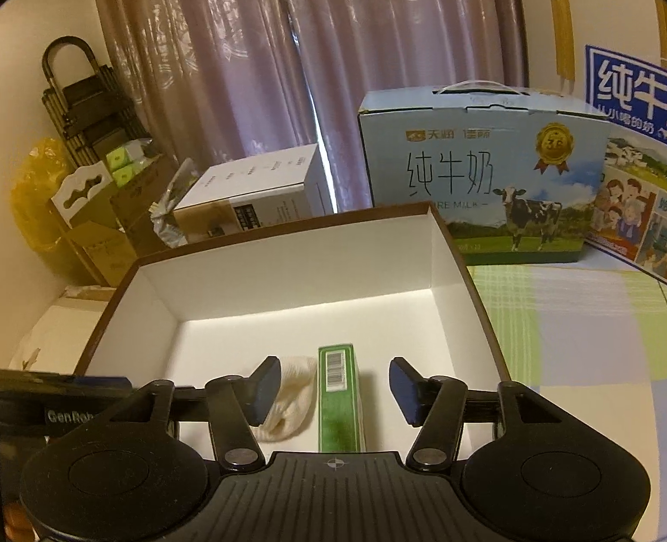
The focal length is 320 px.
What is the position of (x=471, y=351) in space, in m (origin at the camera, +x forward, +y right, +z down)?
(0.214, 0.101, 0.057)

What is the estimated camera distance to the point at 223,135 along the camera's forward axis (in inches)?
54.02

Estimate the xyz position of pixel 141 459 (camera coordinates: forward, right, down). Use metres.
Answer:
(0.048, -0.039, 0.037)

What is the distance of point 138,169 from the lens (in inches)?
41.70

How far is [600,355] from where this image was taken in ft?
0.788

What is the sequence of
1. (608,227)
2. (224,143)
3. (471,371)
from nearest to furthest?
(471,371), (608,227), (224,143)

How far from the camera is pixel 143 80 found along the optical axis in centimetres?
124.2

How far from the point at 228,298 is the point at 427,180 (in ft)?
0.858

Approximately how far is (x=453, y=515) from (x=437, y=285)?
0.299m

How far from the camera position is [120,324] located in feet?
0.947

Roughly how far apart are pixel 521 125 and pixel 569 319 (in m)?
0.212

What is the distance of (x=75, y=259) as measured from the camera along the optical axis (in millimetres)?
1072

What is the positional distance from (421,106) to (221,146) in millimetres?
1381

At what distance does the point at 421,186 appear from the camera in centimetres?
32.1

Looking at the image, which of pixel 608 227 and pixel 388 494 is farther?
pixel 608 227

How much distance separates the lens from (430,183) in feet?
1.038

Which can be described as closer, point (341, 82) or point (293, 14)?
point (293, 14)

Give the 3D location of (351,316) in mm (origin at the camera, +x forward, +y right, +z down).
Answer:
(356, 20, 51)

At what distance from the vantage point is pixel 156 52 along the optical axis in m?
1.107

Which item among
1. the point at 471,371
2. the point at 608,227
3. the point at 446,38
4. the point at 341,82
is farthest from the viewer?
the point at 341,82

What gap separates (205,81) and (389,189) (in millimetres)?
1322

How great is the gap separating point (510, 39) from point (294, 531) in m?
1.281

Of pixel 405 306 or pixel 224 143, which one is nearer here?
pixel 405 306
